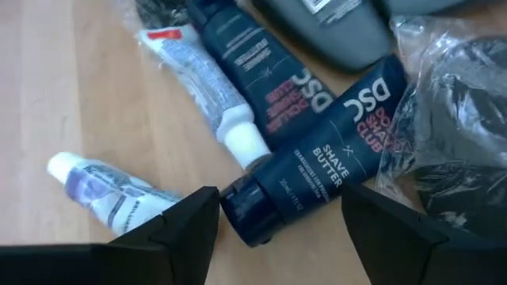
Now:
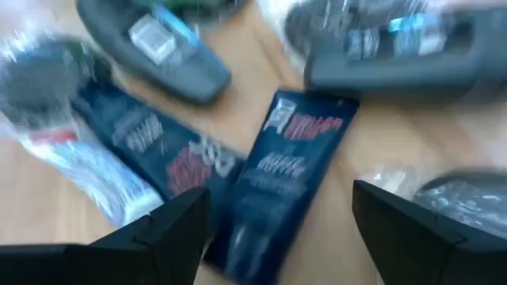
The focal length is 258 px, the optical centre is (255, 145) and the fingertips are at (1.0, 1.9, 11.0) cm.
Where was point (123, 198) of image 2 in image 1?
[220, 101]
